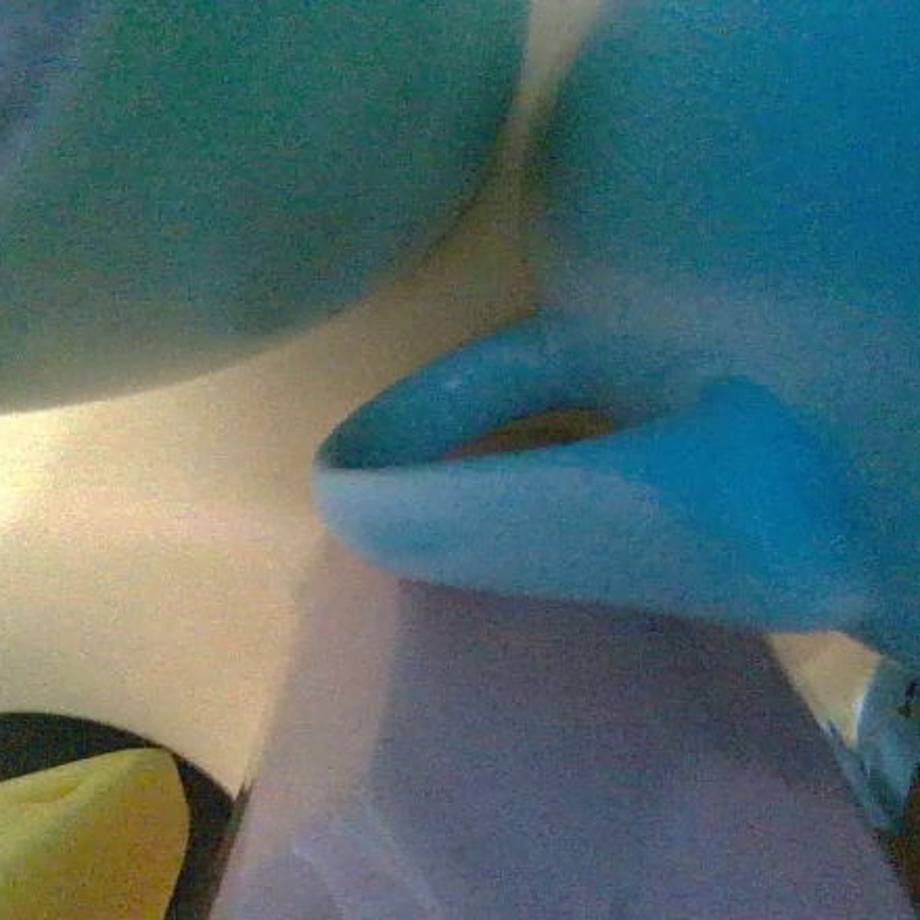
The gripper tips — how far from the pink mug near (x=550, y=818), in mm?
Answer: It's 34 mm.
